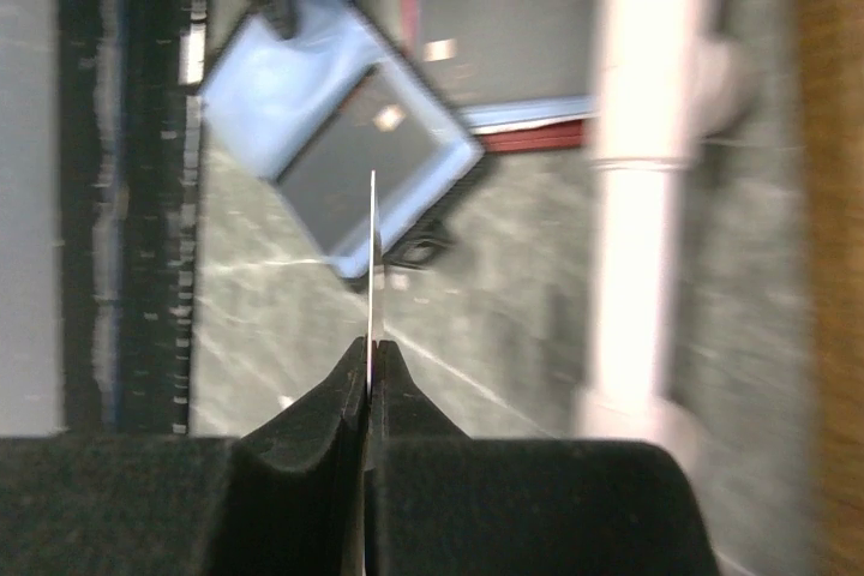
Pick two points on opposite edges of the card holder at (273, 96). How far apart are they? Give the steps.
Actual size ≈ 9.9 cm
Edges: (267, 182), (405, 57)
Size in the image = sqrt((405 - 267)^2 + (182 - 57)^2) = 186 px
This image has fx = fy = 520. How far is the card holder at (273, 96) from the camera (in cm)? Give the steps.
Distance from the camera = focal length * actual size / size in the image = 520 * 9.9 / 186 = 27.7 cm
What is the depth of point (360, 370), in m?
0.115
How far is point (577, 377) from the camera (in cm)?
25.1
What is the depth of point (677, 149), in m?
0.173
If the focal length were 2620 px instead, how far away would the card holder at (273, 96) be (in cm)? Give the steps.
Distance from the camera = focal length * actual size / size in the image = 2620 * 9.9 / 186 = 139.5 cm
